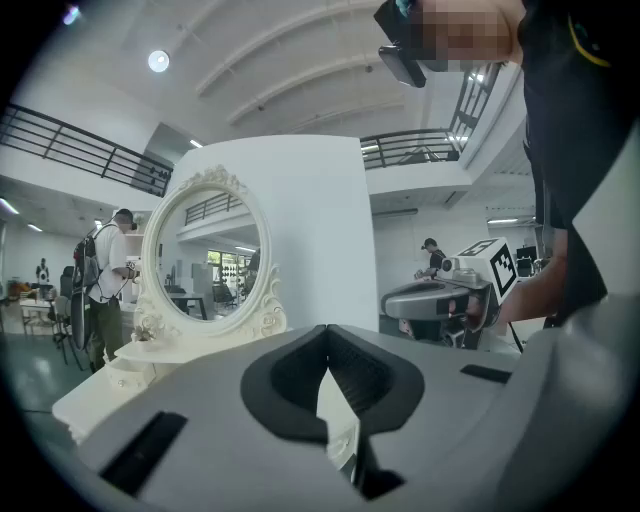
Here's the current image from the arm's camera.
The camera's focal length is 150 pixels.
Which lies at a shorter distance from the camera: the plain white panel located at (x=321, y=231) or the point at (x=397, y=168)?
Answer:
plain white panel located at (x=321, y=231)
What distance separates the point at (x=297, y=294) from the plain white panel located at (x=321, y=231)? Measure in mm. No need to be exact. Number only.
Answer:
412
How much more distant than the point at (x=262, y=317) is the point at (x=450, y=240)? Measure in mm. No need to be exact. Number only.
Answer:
2291
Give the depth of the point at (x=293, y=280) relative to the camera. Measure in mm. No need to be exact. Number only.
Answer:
920
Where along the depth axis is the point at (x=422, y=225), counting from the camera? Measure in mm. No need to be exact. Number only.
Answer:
3112
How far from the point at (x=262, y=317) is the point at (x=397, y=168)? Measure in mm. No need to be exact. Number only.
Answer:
3042
